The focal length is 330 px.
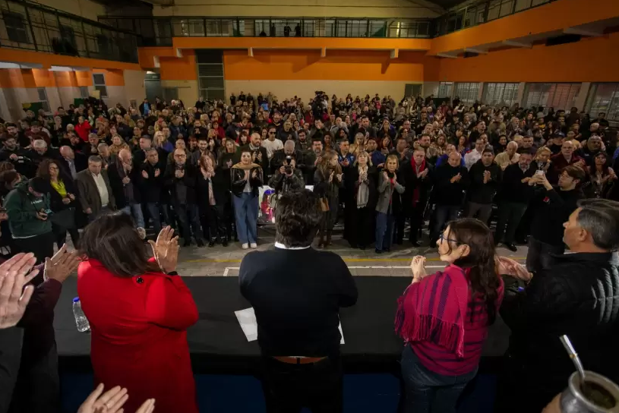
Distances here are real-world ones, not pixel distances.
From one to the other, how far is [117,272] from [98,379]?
0.70 m

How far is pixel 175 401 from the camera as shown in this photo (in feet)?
5.69

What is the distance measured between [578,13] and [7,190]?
44.4 feet

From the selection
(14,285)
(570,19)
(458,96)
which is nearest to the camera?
(14,285)

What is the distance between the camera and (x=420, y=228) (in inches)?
238

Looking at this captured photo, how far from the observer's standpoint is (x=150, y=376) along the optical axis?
1.64 m

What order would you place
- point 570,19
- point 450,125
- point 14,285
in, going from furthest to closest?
point 450,125 → point 570,19 → point 14,285

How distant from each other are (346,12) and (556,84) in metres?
13.3

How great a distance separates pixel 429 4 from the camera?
20.7 m

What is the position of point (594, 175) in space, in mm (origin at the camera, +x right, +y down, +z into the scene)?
(4792, -523, 5580)

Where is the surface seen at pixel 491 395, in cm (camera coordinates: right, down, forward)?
(131, 136, 240)

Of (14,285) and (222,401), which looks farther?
(222,401)

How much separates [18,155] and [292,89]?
1755cm

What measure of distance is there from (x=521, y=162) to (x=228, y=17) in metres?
19.4

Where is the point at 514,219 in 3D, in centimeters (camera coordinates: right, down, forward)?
(348, 21, 561)

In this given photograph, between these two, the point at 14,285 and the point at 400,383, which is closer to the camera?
the point at 14,285

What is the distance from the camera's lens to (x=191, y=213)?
561 centimetres

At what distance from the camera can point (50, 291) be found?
1.62m

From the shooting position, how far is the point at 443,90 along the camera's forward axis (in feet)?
70.6

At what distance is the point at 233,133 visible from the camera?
8820 mm

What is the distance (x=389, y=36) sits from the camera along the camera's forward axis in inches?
803

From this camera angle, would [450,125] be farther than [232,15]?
No

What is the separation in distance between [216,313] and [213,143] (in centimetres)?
501
